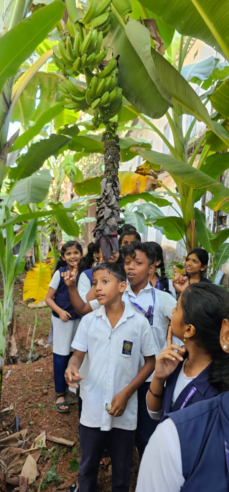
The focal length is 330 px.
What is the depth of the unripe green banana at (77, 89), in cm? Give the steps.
Edge pixels: (66, 84), (84, 95)
Actual span: about 15.1 cm
Span in pixels = sqrt((84 - 66)^2 + (95 - 84)^2) = 21 px
Depth = focal length * actual span / span in pixels = 330 * 15.1 / 21 = 237.3 cm
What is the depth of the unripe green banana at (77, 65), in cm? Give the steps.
Edge pixels: (79, 56), (75, 72)
Actual span: about 10.1 cm
Span in pixels = sqrt((79 - 75)^2 + (72 - 56)^2) = 16 px
Depth = focal length * actual span / span in pixels = 330 * 10.1 / 16 = 208.3 cm
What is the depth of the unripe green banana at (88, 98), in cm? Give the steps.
Edge pixels: (88, 88), (89, 106)
Actual span: about 11.8 cm
Span in pixels = sqrt((89 - 88)^2 + (106 - 88)^2) = 18 px
Depth = focal length * actual span / span in pixels = 330 * 11.8 / 18 = 216.3 cm
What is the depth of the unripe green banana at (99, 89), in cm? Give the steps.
Edge pixels: (103, 78), (97, 98)
Actual span: about 13.3 cm
Span in pixels = sqrt((103 - 97)^2 + (98 - 78)^2) = 21 px
Depth = focal length * actual span / span in pixels = 330 * 13.3 / 21 = 209.0 cm
